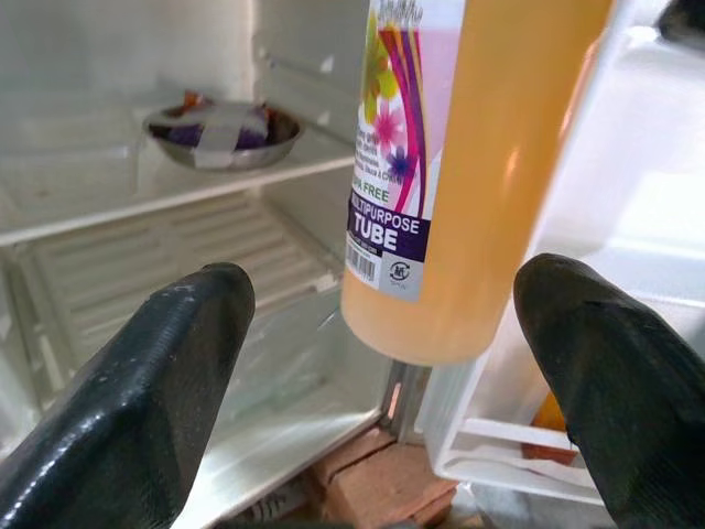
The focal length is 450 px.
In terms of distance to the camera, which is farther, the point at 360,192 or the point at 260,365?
the point at 260,365

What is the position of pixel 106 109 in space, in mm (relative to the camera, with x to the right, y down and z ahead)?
(-316, -194, 556)

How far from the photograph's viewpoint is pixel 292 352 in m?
0.654

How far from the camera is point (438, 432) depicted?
0.606 meters

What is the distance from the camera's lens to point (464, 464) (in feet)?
2.065

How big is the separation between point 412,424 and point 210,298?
26.97 inches

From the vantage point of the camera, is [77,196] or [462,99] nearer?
[462,99]

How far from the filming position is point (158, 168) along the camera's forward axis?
0.422 meters

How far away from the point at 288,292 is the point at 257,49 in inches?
13.81

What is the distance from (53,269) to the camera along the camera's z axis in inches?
21.37

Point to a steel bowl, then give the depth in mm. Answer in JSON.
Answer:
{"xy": [220, 133], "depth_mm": 454}

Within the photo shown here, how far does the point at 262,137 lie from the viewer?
47.3 centimetres

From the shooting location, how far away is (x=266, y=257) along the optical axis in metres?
0.617

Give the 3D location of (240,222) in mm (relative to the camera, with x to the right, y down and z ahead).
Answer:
(-177, -63, 673)

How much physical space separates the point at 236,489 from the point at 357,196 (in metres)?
0.585

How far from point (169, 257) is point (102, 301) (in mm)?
101

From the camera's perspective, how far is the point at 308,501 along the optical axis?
822mm

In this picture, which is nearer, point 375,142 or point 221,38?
point 375,142
